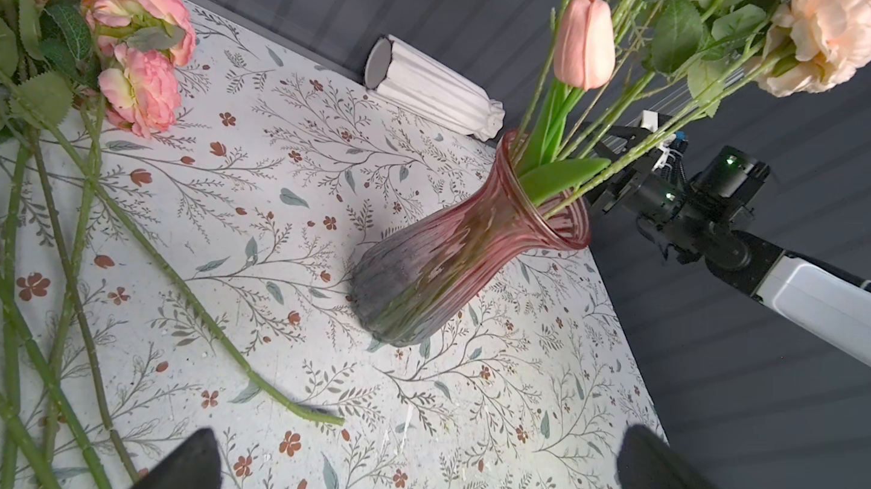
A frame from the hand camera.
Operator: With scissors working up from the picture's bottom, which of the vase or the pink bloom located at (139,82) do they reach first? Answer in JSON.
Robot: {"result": "the vase"}
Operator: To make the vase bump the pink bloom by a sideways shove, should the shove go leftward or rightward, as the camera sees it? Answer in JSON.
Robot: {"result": "leftward"}
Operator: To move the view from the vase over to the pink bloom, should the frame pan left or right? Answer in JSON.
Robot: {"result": "left"}
